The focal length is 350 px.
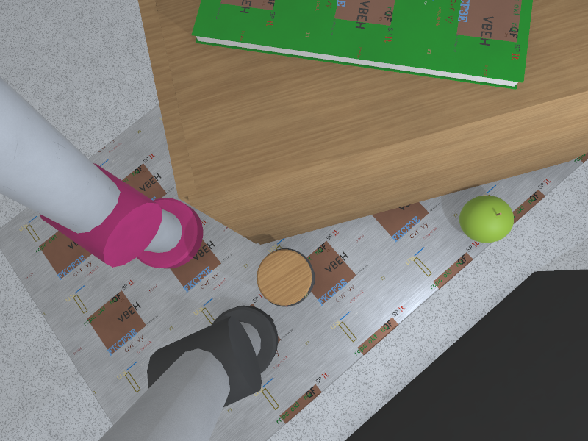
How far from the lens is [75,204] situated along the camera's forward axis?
306mm

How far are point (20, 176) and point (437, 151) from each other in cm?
32.3

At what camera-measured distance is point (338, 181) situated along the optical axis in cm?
31.1

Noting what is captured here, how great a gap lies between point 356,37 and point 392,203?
28.7cm

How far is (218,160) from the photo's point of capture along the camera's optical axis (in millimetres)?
257

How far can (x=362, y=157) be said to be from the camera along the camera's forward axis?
0.26 metres

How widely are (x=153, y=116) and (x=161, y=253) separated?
10.00 inches

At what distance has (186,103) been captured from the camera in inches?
10.51

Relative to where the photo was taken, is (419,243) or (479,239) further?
(419,243)

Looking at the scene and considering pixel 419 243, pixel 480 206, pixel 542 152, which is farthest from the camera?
pixel 419 243

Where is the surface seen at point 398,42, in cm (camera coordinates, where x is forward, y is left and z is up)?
(25.2, -7.6, 12.9)

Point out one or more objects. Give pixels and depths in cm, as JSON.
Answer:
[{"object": "jar", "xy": [285, 277], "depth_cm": 42.5}]

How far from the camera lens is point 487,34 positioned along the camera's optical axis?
0.25m

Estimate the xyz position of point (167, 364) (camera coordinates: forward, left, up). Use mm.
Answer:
(329, 120, -137)

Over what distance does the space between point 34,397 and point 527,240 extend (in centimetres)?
194.6

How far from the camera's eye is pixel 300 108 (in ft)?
0.85

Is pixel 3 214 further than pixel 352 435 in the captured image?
Yes

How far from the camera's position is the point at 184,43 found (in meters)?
0.28
